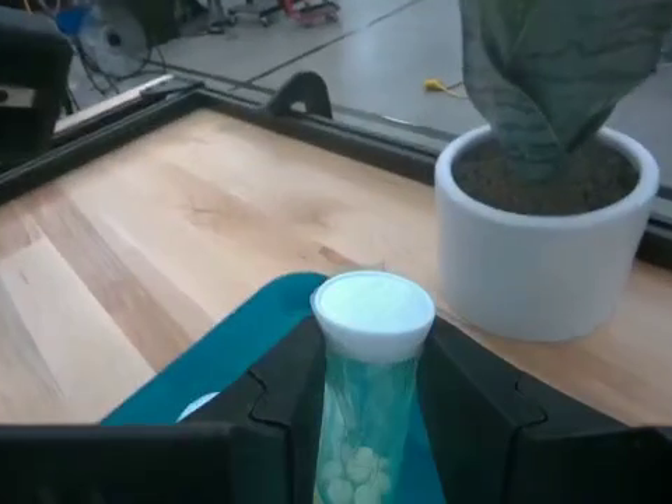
1. Any idea how far the pill bottle at <359, 378> is from point <163, 212>? Measure in feet. Number only.
1.1
2. Any idea how far point <426, 48> is from point <433, 52>? Measure in feet. Number only.
0.4
3. Any idea how far point <121, 422> is from point <336, 28>? Measure in feet. Number only.
13.6
4. Any idea how far point <196, 49> is from point <280, 312>? Measure in feet. Number only.
14.8
5. the depth at the pill bottle at <359, 378>? Measure in feet. Number only.
0.3
